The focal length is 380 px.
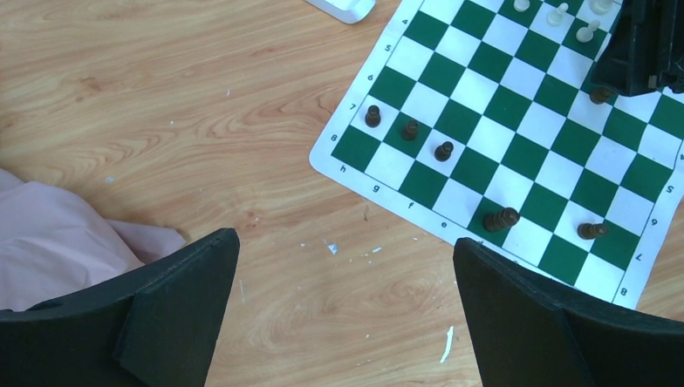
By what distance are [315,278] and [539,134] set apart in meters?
0.26

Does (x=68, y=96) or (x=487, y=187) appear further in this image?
(x=68, y=96)

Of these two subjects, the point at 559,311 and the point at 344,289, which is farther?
the point at 344,289

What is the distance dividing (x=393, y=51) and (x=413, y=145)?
0.10 metres

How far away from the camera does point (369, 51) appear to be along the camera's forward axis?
0.39m

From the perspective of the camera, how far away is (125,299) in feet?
0.26

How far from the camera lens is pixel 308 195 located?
36.9cm

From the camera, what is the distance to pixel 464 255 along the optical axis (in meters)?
0.14

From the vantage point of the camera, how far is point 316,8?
404mm

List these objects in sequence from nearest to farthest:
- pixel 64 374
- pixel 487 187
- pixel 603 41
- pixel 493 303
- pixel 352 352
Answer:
pixel 64 374 < pixel 493 303 < pixel 352 352 < pixel 487 187 < pixel 603 41

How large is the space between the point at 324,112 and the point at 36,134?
0.30 meters

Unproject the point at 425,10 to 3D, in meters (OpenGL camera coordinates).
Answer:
(0.089, 0.195, -0.400)

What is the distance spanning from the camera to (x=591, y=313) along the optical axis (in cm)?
7.4

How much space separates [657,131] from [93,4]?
608mm

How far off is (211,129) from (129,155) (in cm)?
8.7

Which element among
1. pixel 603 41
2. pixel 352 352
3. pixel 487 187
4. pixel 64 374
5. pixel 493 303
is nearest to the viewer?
pixel 64 374

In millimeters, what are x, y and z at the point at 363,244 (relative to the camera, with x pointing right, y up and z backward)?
(20, -49, -359)

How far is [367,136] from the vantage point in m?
0.38

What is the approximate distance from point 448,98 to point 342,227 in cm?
16.9

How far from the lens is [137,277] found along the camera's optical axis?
95mm

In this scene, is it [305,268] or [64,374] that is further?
[305,268]

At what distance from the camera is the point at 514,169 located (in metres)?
0.37

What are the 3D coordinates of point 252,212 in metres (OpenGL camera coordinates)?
(-0.087, -0.018, -0.368)
